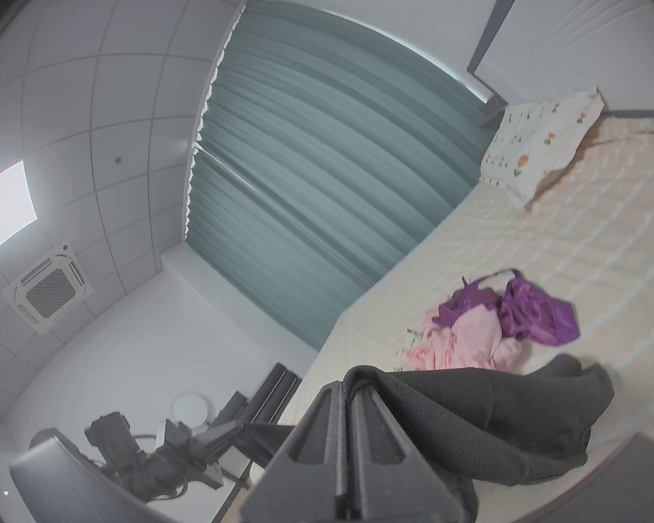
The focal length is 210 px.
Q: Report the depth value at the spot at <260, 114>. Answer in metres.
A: 1.64 meters
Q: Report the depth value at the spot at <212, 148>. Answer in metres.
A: 2.02 meters
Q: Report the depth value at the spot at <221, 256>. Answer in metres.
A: 2.84 meters
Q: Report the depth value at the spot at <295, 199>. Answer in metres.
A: 1.92 meters
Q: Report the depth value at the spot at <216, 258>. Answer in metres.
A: 2.90 meters
